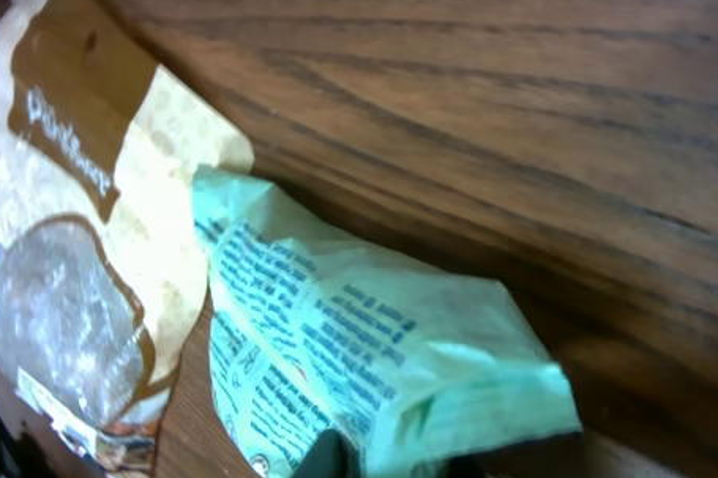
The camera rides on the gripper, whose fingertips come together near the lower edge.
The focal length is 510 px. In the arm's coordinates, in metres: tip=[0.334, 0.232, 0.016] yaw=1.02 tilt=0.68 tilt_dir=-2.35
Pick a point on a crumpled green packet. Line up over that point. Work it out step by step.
Crumpled green packet: at (360, 338)
Spot straight below the gripper: (475, 402)
Offset right in the image ≈ -0.006 m
Offset up in the image ≈ 0.025 m
Image right, in the arm's axes = (cos(yaw), sin(yaw)) = (cos(1.02), sin(1.02)) = (0.523, 0.852)
Image up, in the arm's axes = (-sin(yaw), cos(yaw)) = (-0.852, 0.523)
Move = offset right × image right + offset up × image up = -0.006 × (0.523, 0.852) + 0.025 × (-0.852, 0.523) = (-0.024, 0.008) m
New position = tip + move = (0.334, 0.232) + (-0.024, 0.008) = (0.310, 0.240) m
Length of the move = √((-0.024)² + 0.008²) = 0.025 m
Lined up before the move (within 0.02 m)? 0.025 ≥ 0.02, so no
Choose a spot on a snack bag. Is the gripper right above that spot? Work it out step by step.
Snack bag: at (60, 242)
Spot straight below the gripper: (475, 402)
Offset right in the image ≈ -0.178 m
Offset up in the image ≈ 0.015 m
Image right, in the arm's axes = (cos(yaw), sin(yaw)) = (cos(1.02), sin(1.02)) = (0.523, 0.852)
Image up, in the arm's axes = (-sin(yaw), cos(yaw)) = (-0.852, 0.523)
Move = offset right × image right + offset up × image up = -0.178 × (0.523, 0.852) + 0.015 × (-0.852, 0.523) = (-0.106, -0.144) m
New position = tip + move = (0.334, 0.232) + (-0.106, -0.144) = (0.228, 0.088) m
Length of the move = √((-0.106)² + (-0.144)²) = 0.179 m
Lined up (within 0.02 m)? 0.179 ≥ 0.02, so no
